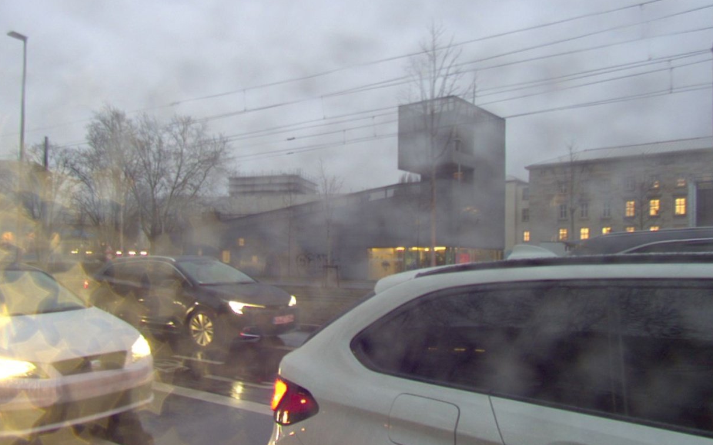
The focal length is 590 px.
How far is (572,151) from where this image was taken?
21469 mm

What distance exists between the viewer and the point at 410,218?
150ft

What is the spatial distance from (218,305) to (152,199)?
69694 mm

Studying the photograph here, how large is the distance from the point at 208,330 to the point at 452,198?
36392mm

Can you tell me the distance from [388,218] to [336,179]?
69.1 ft

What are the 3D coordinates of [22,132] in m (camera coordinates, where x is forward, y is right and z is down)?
(18.78, -11.28, -2.98)

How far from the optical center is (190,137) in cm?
7775

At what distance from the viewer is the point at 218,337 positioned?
28.6 ft

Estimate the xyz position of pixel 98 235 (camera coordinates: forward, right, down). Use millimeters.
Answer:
(63018, -28963, 1414)

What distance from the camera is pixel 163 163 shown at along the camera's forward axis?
69.8 m

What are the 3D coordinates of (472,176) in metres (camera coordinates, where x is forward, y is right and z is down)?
(46.78, 8.79, -3.40)

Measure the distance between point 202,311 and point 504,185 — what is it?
148ft

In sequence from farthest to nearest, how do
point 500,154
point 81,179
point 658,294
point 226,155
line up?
1. point 226,155
2. point 81,179
3. point 500,154
4. point 658,294

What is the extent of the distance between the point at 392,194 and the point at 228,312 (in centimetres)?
3848

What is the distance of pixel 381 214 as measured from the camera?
47.2m

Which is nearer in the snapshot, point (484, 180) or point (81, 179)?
point (484, 180)

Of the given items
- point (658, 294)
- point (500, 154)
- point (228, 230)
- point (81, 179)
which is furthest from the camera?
point (81, 179)

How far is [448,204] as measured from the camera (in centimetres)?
4395

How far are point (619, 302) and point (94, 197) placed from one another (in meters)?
75.7

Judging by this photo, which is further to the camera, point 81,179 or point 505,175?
point 81,179

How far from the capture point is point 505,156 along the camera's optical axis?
169ft

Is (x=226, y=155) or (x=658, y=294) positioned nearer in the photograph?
(x=658, y=294)

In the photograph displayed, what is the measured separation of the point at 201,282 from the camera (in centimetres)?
1059
